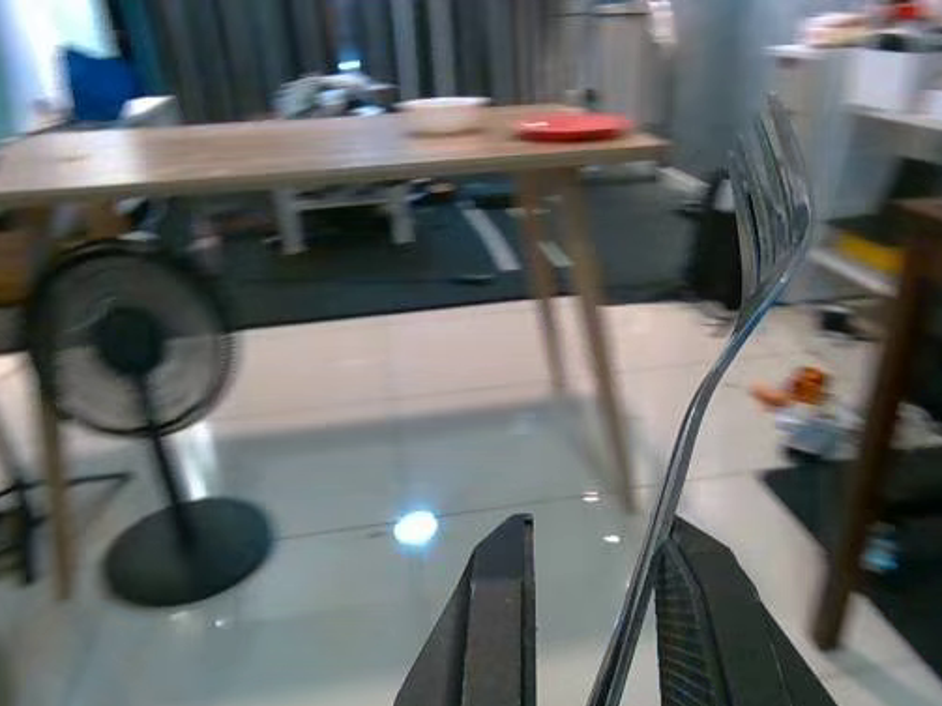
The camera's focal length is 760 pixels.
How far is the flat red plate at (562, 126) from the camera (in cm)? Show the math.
True size ≈ 17.5 cm
Endpoints: (515, 126), (630, 126)
Size in pixels = 630 − 515 = 115 px
Distance = focal length × true size ÷ size in pixels = 760 × 17.5 ÷ 115 = 115.7 cm
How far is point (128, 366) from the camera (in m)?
1.146
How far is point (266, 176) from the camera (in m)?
0.993
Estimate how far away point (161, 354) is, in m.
1.165
